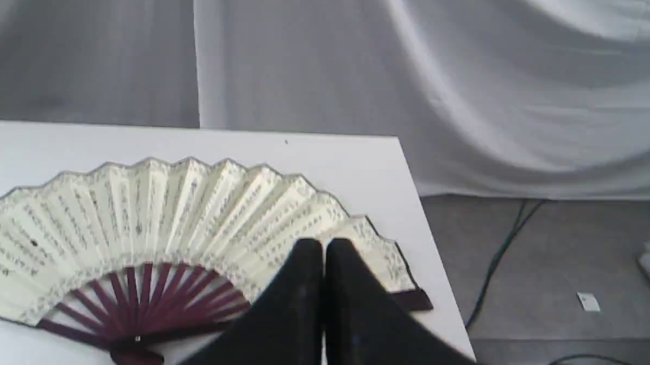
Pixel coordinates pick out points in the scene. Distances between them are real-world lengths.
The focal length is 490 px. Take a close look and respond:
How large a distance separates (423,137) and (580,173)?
720 mm

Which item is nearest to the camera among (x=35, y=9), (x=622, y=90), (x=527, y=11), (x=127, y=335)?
(x=127, y=335)

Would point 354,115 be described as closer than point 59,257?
No

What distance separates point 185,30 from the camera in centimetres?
141.5

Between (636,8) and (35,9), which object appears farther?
(636,8)

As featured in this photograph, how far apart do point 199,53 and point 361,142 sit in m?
0.846

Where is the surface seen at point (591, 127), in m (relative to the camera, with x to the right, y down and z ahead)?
(0.989, -0.207, 1.850)

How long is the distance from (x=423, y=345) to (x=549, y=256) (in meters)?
1.892

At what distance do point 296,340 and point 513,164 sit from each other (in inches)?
77.25

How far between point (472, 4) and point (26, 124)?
1.254 metres

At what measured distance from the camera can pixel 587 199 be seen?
2064 millimetres

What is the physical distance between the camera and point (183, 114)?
62.21 inches

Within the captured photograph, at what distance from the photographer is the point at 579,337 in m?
1.530

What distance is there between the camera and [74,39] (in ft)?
4.646

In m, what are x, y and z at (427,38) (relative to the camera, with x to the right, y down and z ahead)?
(0.322, -0.451, 1.529)

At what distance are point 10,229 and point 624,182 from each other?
216.9 centimetres

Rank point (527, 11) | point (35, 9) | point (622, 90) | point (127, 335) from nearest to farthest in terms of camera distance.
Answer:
point (127, 335), point (35, 9), point (527, 11), point (622, 90)

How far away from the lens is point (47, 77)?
4.885 ft

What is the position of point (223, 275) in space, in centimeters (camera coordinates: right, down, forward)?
(-11.0, 10.1, 54.3)

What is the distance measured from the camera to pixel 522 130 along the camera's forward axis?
5.946 feet

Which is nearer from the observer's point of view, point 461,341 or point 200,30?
point 461,341

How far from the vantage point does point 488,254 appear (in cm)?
175.6

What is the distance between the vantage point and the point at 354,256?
4.08 inches
